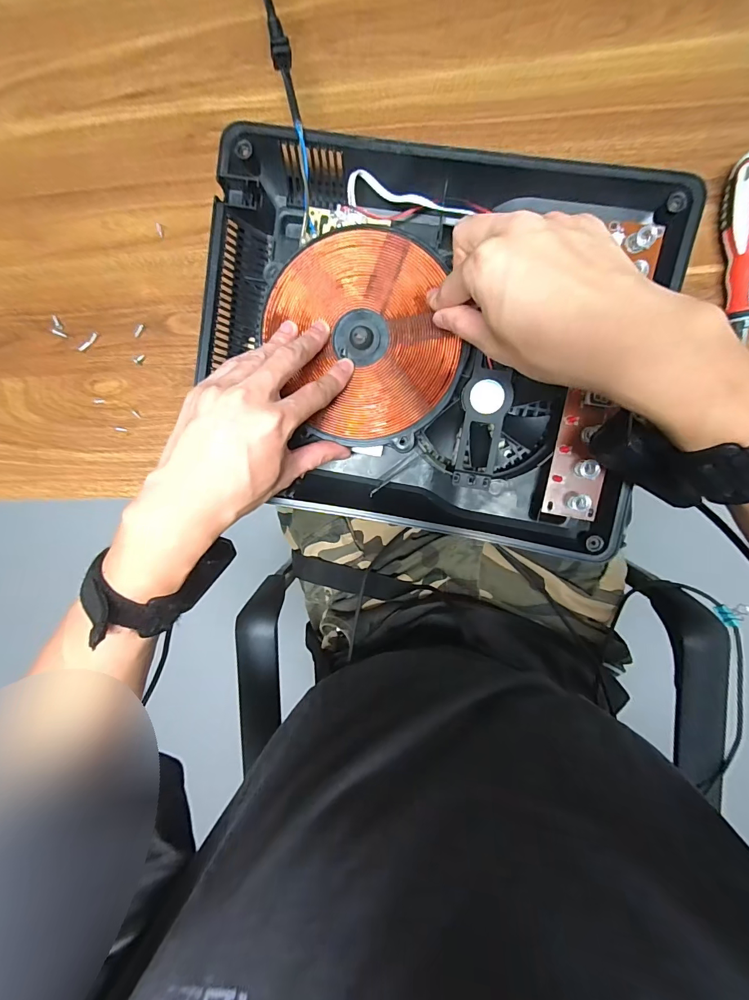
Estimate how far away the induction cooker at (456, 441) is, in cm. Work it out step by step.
Opposite edges: (209, 231), (681, 287)
Actual size ≈ 38.3 cm
Apparent size = √((681 − 209)² + (287 − 231)²) = 475 px
Focal length ≈ 410 px
Depth = focal length × actual size ÷ apparent size = 410 × 38.3 ÷ 475 = 33.1 cm
